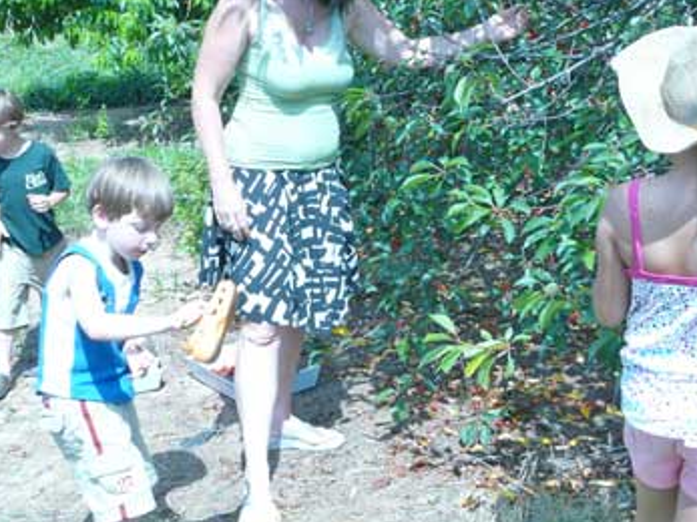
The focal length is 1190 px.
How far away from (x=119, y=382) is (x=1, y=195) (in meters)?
1.88

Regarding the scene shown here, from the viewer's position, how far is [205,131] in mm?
3204

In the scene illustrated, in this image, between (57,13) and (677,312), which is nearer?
(677,312)

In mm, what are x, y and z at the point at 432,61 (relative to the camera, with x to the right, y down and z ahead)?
(232, -552, 3249)

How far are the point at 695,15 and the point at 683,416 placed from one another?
1411 mm

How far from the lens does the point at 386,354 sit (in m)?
4.62

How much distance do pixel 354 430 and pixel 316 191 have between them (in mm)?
1001

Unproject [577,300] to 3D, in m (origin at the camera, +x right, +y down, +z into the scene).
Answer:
(0.57, 0.10, 2.95)

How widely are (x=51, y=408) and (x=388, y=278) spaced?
61.0 inches

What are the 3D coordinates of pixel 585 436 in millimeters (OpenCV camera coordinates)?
(767, 568, 3833)

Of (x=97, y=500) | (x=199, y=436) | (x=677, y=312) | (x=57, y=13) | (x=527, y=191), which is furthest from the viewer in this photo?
(x=57, y=13)

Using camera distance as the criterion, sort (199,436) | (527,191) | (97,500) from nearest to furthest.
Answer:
(97,500)
(527,191)
(199,436)

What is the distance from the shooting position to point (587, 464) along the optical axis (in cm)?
364

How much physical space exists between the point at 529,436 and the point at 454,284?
60 centimetres

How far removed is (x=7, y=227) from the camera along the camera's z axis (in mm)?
4571

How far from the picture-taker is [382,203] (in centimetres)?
450

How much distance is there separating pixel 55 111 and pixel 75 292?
9.02 meters

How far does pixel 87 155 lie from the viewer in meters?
8.91

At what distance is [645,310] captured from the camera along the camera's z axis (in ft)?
7.39

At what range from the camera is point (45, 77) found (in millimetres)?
12640

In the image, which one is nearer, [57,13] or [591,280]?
[591,280]

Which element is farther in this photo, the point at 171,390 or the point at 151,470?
the point at 171,390

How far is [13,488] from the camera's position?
3785mm
